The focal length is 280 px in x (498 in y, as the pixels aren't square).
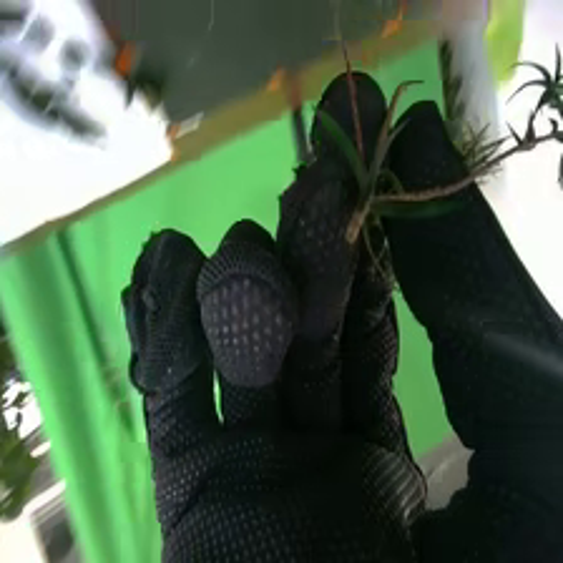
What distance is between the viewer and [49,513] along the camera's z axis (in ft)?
9.19

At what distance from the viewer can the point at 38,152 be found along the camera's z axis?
20.7 cm

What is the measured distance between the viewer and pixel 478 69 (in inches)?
87.45

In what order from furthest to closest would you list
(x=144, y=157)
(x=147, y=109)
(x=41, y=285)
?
(x=41, y=285), (x=144, y=157), (x=147, y=109)

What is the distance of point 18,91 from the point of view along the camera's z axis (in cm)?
15.4

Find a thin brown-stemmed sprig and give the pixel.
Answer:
[433, 194]

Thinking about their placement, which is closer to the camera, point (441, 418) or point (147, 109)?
point (147, 109)

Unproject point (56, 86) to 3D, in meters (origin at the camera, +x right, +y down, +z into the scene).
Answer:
(-0.132, -0.063, 0.163)

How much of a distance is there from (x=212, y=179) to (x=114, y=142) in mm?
1004

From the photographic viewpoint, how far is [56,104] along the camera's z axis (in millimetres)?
175

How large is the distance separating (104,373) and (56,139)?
1.20 metres

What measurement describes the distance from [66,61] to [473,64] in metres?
2.79

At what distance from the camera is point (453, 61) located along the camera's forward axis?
234.5cm

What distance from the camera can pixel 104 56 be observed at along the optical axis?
16.2cm

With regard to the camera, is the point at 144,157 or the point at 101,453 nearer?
the point at 144,157

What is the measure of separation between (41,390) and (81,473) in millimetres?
254

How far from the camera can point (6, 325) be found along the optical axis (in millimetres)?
1082

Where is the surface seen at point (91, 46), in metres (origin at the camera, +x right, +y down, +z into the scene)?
(-0.104, -0.071, 0.151)
